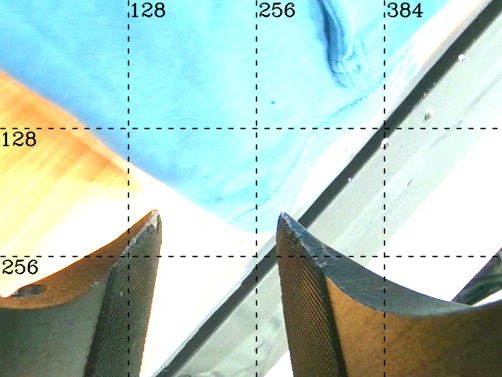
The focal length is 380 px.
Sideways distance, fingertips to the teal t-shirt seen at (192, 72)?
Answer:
Around 1 centimeter to the left.
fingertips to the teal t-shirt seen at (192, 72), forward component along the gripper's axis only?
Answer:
Something like 3 centimeters.
